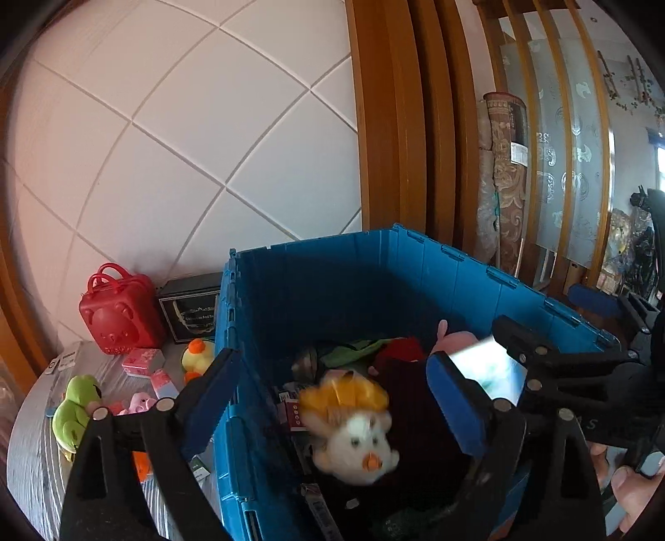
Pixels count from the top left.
[request] Estimate how far from the lens the spot at pixel (429, 172) is. [cm]
[reply] 78.1 cm.
[request] What distance is there between the spot at pixel (434, 140) and the spot at pixel (200, 145) in cm?
[reply] 76.1 cm.
[request] Say whether the spot at pixel (540, 317) is located less than 60 cm from the camera that shot this.
[reply] Yep.
[request] What distance separates the spot at pixel (266, 124) from the camera in cm?
[reply] 66.9 cm.
